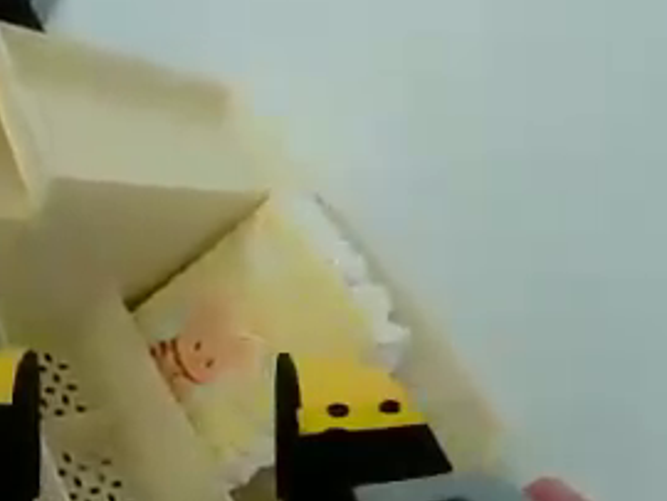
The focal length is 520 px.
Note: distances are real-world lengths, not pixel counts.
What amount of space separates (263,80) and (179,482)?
0.31m

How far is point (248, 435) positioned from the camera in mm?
270

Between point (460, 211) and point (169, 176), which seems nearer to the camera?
point (169, 176)

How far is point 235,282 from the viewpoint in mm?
298

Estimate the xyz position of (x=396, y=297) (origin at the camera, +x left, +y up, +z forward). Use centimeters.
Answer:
(-4.4, -3.3, 35.9)

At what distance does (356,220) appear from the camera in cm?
37.4

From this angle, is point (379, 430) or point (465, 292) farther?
point (465, 292)

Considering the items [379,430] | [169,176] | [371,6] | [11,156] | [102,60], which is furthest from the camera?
[371,6]

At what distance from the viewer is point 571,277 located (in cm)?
30.1

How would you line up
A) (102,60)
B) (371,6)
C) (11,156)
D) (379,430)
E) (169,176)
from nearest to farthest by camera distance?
1. (379,430)
2. (11,156)
3. (169,176)
4. (102,60)
5. (371,6)

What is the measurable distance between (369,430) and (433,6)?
0.32m

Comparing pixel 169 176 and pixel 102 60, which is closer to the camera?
pixel 169 176

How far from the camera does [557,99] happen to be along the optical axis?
0.30 meters

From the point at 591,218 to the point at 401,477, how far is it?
0.27 metres

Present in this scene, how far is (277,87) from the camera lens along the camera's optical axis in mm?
402

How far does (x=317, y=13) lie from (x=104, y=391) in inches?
12.25

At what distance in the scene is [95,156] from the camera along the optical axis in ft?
0.73

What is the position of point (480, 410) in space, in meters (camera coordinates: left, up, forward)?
(-0.101, -0.107, 0.324)

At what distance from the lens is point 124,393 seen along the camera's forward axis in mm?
269

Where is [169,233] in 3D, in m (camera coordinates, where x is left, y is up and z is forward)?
(0.089, 0.009, 0.277)

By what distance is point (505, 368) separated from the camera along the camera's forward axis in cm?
32.3

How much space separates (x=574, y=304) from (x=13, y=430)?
305 mm

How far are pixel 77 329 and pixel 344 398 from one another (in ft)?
0.78
